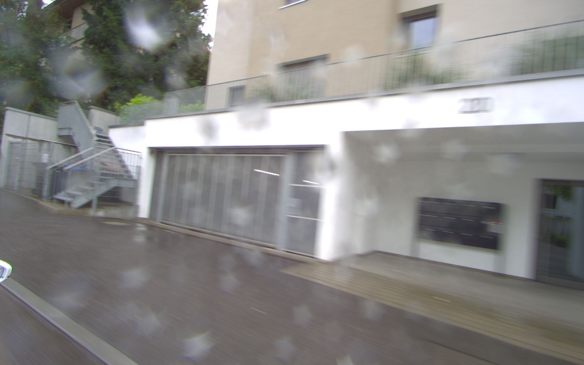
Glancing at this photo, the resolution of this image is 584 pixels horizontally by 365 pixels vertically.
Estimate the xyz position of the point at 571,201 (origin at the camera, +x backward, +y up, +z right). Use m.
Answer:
(-8.99, -0.30, 8.32)

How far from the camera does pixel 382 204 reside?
8.19 metres

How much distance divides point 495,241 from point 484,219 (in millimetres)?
491

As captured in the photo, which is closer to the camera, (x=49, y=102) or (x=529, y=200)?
(x=529, y=200)

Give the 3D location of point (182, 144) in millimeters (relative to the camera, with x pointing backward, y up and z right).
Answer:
(-8877, 1315, -3268)

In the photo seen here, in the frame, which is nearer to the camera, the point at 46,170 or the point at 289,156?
the point at 289,156

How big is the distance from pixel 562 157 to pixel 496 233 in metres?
1.86

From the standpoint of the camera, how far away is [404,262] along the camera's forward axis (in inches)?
286

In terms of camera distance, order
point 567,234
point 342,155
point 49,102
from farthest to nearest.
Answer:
point 49,102, point 567,234, point 342,155

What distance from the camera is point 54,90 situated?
1350 cm

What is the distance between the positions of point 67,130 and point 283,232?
1022 centimetres

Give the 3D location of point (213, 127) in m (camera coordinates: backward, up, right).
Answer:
(-8.17, 1.64, -2.16)

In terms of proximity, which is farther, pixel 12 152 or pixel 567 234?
pixel 12 152

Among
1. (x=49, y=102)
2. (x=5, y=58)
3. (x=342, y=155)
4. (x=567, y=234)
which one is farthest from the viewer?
(x=49, y=102)

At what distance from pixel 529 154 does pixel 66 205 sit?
435 inches

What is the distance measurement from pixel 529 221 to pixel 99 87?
18.4 metres

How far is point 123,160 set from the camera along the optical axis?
948 centimetres

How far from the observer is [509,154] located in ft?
19.0

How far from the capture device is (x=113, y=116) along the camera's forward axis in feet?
45.2

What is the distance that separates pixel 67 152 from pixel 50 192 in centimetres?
396

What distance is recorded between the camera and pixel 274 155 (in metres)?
8.57

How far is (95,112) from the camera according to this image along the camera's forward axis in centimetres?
1313

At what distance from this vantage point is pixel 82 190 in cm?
977
